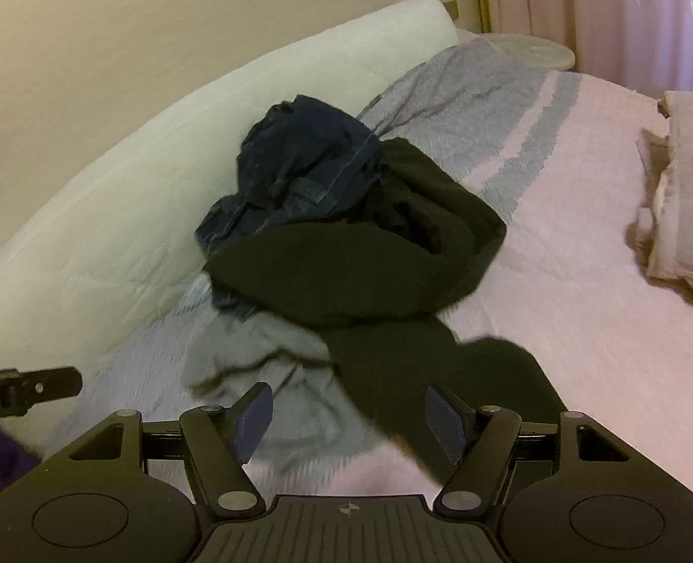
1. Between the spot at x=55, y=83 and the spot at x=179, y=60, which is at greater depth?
spot at x=179, y=60
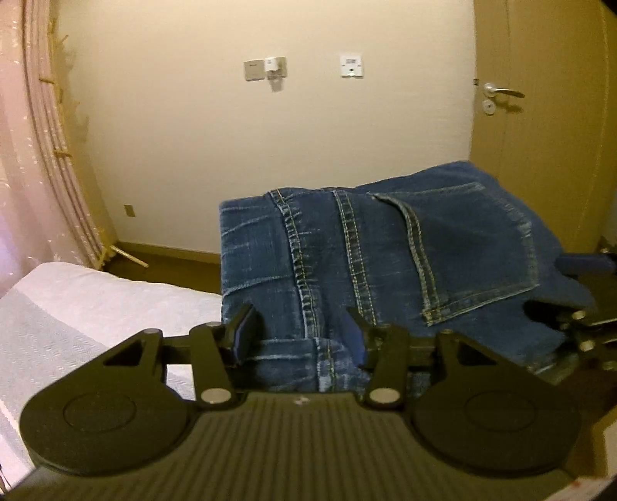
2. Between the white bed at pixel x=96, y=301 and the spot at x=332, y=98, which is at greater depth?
spot at x=332, y=98
